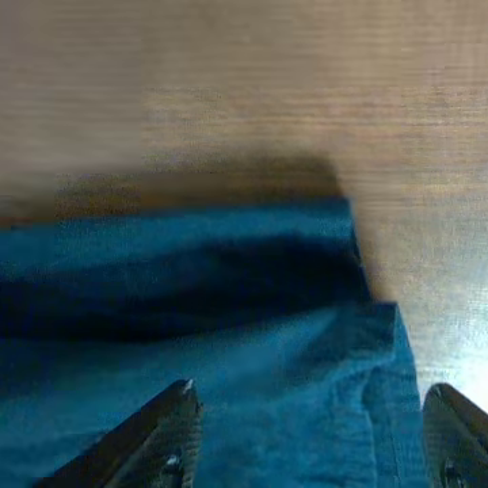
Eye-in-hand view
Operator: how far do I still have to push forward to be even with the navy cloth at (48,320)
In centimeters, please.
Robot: Roughly 9.0 centimeters.
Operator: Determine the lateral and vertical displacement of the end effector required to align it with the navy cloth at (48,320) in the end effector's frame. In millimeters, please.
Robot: Go 118 millimeters to the left and 42 millimeters down.
